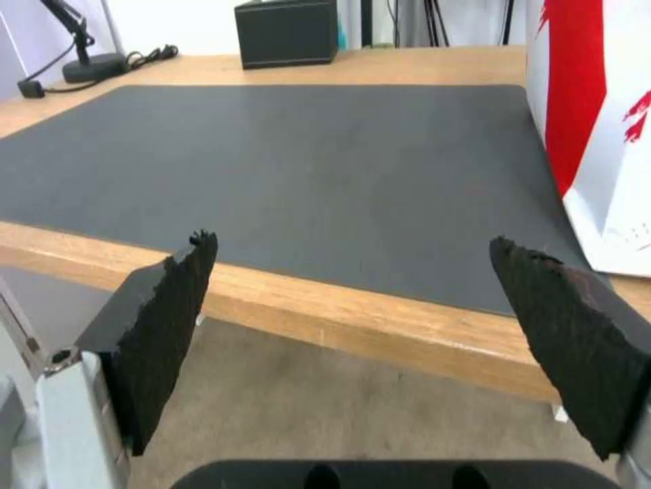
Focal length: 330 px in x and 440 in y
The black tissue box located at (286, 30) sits 69.3 cm from the camera.
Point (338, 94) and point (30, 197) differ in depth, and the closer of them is point (30, 197).
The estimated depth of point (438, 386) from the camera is 110.5 cm.
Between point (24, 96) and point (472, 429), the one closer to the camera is point (24, 96).
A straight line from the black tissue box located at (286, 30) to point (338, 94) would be 20.9 cm long.
